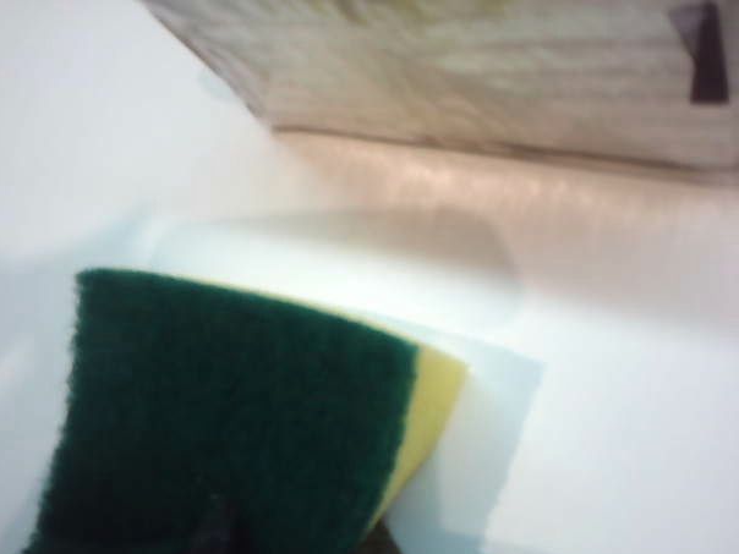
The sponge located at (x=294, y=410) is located 2.2 centimeters from the end effector's fingertips.
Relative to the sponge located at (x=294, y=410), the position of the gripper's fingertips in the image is lower.
